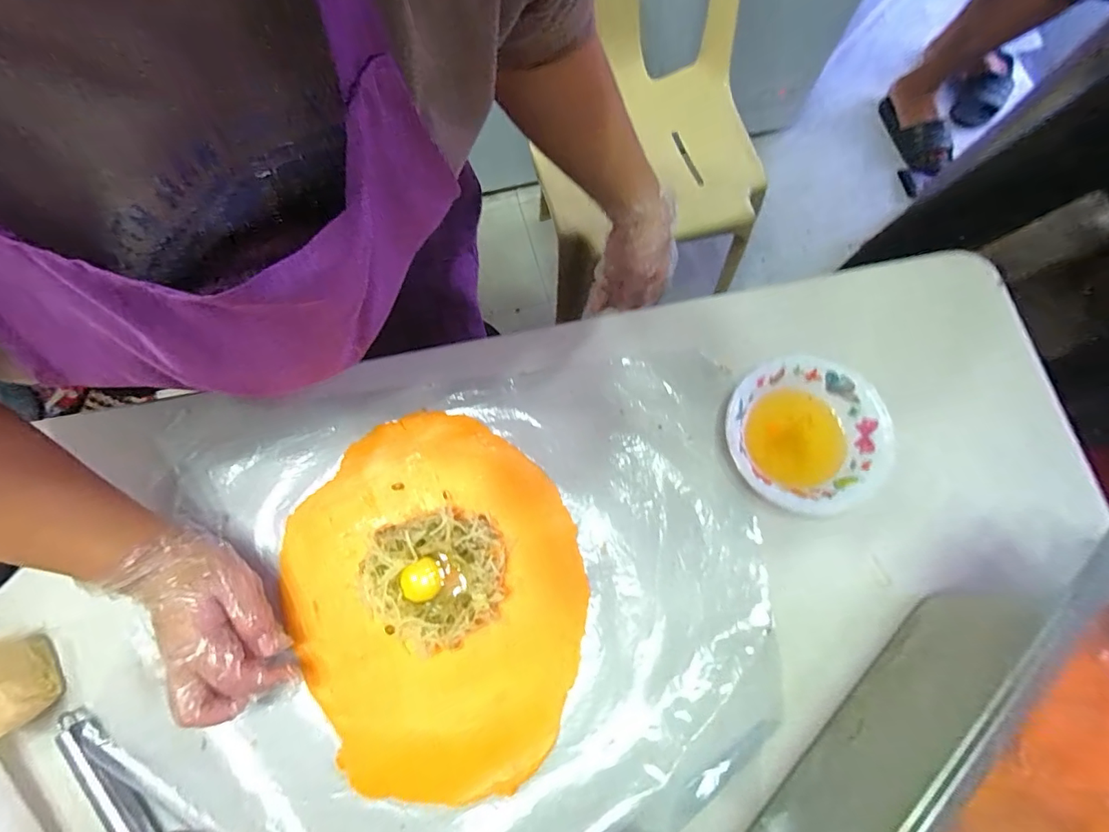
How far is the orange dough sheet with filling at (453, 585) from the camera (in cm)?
36.4
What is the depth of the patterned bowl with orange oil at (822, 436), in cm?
37.7
